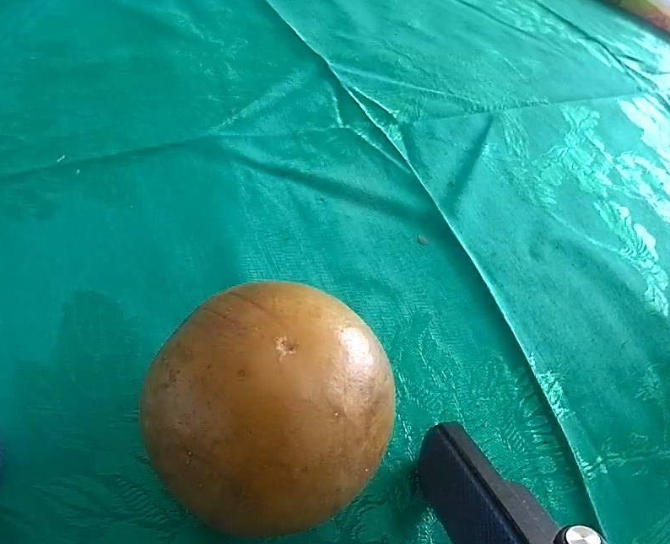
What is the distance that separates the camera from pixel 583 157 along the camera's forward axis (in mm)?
211

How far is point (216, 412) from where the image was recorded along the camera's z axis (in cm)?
7.4

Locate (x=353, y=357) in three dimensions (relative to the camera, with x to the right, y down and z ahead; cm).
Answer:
(0.3, 1.4, 8.5)

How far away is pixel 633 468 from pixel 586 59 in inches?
10.17

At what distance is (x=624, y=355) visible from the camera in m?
0.147

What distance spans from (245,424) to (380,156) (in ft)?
0.411

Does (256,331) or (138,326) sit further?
(138,326)

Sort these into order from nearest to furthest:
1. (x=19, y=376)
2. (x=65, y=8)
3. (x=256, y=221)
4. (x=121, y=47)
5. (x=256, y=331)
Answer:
1. (x=256, y=331)
2. (x=19, y=376)
3. (x=256, y=221)
4. (x=121, y=47)
5. (x=65, y=8)

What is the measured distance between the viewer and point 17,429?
0.321 feet

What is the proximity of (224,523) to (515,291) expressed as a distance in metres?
0.110

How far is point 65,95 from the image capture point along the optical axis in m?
0.174

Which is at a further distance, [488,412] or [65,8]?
[65,8]

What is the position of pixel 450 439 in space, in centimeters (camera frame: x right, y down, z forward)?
(2.5, 3.4, 10.3)

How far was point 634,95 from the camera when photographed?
0.273 meters

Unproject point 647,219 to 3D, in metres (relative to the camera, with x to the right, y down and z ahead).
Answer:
(0.137, -0.022, 0.194)

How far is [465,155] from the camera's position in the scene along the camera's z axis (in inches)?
7.45

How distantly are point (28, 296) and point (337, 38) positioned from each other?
18.2 centimetres

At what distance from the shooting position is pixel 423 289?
0.480 feet

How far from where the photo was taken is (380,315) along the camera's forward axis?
138mm

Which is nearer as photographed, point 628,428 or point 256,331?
point 256,331

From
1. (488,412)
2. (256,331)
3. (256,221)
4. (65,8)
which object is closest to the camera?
(256,331)

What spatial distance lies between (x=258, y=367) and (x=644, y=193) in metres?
0.208

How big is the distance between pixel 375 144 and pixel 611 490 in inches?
5.32
